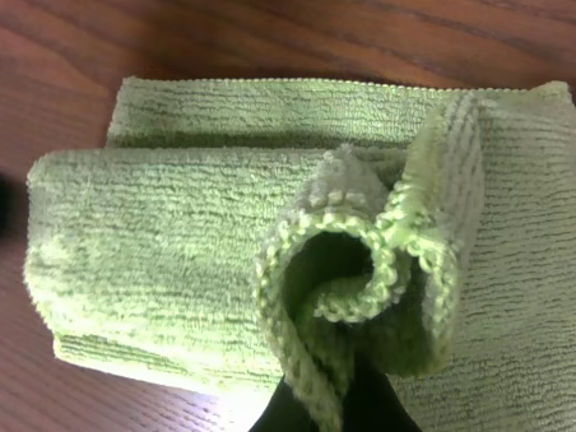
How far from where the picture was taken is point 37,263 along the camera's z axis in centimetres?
14.4

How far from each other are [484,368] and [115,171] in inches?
5.30

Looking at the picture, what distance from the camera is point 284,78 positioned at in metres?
0.161

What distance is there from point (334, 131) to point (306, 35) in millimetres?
41

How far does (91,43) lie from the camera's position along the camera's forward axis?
0.189 metres

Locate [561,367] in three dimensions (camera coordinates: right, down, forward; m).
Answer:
(0.087, 0.048, 0.123)

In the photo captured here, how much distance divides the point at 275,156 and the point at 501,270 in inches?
3.07

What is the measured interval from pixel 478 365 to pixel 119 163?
0.133 meters

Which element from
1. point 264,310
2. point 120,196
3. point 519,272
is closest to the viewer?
point 264,310

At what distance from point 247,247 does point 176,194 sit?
0.029 metres

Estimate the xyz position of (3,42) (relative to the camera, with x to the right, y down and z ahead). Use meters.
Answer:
(-0.132, -0.081, 0.204)

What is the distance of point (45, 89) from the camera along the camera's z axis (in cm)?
19.6

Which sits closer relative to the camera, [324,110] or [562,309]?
[562,309]

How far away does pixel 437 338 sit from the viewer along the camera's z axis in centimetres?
7.6

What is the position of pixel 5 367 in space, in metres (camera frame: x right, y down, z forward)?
(-0.127, 0.069, 0.200)

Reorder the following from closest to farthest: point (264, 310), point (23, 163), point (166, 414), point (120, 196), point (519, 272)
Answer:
point (264, 310) → point (519, 272) → point (120, 196) → point (166, 414) → point (23, 163)

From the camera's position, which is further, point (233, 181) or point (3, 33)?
point (3, 33)

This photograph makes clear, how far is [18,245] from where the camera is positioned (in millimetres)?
199

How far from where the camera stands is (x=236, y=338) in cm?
13.0

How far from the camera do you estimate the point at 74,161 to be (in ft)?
0.495

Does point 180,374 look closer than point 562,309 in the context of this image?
No

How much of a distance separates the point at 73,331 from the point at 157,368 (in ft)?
0.100

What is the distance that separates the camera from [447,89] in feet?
0.454
